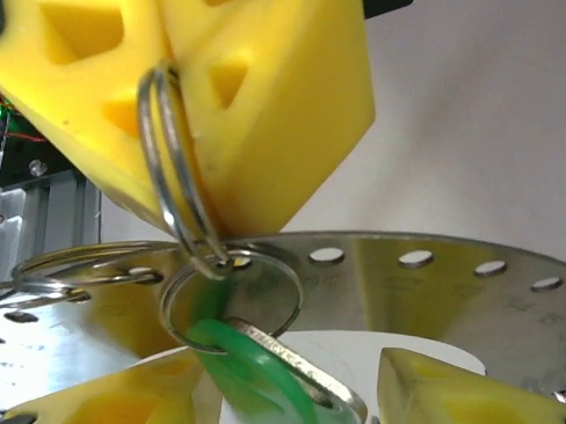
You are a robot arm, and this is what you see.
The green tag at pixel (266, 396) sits 21 mm from the gripper's fingertips.
